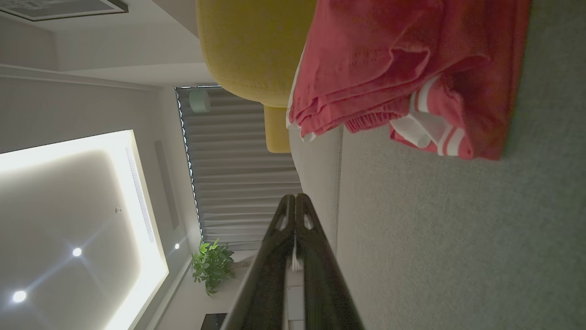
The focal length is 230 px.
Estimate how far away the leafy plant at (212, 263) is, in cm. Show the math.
Physical span: about 74.1 cm
Endpoints: (193, 279), (229, 250)
Apparent span = sqrt((229 - 193)^2 + (279 - 250)^2) = 46 px
Distance = focal length * physical span / apparent span = 230 * 74.1 / 46 = 370.5 cm
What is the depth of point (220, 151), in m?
3.912
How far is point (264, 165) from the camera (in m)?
4.033
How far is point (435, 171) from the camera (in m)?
0.164
